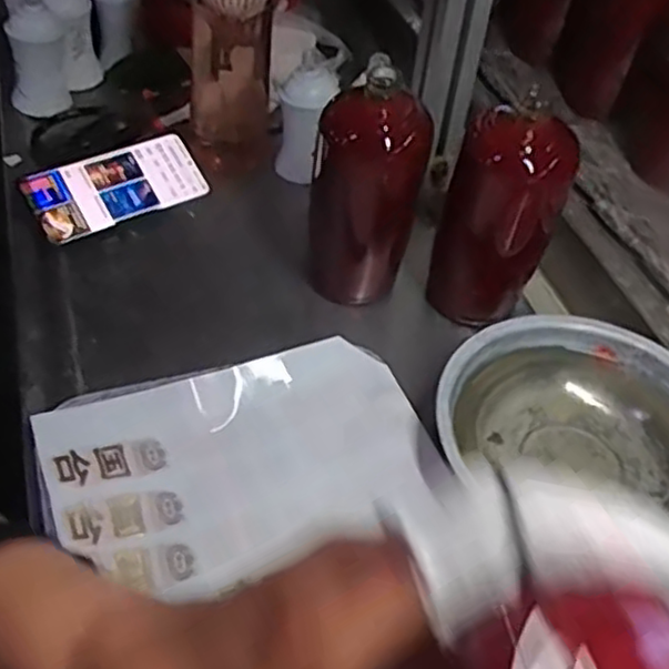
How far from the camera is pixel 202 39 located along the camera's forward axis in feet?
2.218

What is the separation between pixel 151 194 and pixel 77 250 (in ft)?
0.288

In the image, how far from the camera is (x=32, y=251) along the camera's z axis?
2.014 ft

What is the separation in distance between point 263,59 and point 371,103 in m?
0.225

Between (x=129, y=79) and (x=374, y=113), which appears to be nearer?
(x=374, y=113)

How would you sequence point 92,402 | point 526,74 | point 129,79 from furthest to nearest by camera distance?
point 526,74, point 129,79, point 92,402

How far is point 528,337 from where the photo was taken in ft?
1.861

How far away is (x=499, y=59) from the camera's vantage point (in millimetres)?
907

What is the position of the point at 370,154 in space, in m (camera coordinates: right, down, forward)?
(0.025, -0.129, 0.548)

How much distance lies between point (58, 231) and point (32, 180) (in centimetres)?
5.1

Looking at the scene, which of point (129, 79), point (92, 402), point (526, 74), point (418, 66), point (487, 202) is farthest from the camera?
point (526, 74)

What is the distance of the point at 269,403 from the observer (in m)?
0.536

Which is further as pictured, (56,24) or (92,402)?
(56,24)

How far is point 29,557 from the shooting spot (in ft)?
0.811

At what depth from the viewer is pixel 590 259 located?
0.678 m

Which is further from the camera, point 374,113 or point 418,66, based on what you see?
point 418,66

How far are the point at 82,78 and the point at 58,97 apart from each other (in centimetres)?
4.3

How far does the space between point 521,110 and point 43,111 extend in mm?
491

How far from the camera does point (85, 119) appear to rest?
75.0 centimetres

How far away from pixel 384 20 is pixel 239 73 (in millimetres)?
415

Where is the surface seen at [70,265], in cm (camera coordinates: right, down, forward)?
(-21.9, -5.7, 61.6)

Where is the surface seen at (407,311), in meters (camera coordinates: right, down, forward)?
(0.061, -0.020, 0.649)

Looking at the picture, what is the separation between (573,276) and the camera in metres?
0.686
